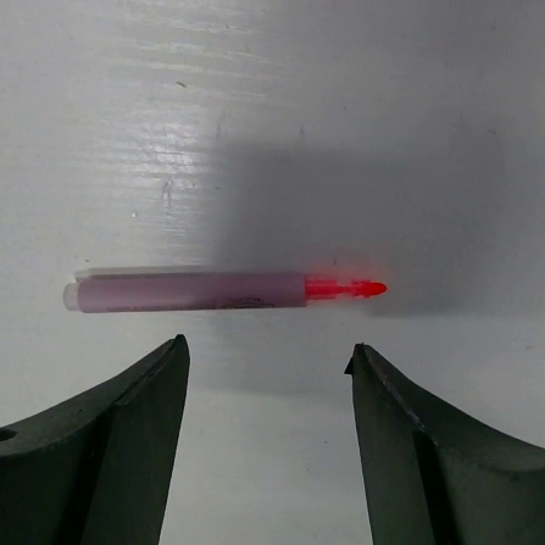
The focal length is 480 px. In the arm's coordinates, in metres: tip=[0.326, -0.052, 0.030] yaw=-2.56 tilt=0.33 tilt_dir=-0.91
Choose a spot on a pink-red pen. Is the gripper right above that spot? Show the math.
Pink-red pen: at (220, 292)
Spot straight below the gripper: (275, 315)
Offset right in the picture ≈ -0.017 m
Offset up in the picture ≈ 0.014 m
Picture right, in the arm's axes = (cos(yaw), sin(yaw)) = (cos(-2.56), sin(-2.56)) = (-0.836, -0.549)
Picture up, in the arm's axes = (-sin(yaw), cos(yaw)) = (0.549, -0.836)
Move = offset right * picture right + offset up * picture up = -0.017 * (-0.836, -0.549) + 0.014 * (0.549, -0.836) = (0.022, -0.002) m
New position = tip + move = (0.326, -0.052) + (0.022, -0.002) = (0.348, -0.054) m
Length of the move = sqrt(0.022^2 + (-0.002)^2) = 0.022 m
Lined up (within 0.02 m)? 0.022 >= 0.02, so no
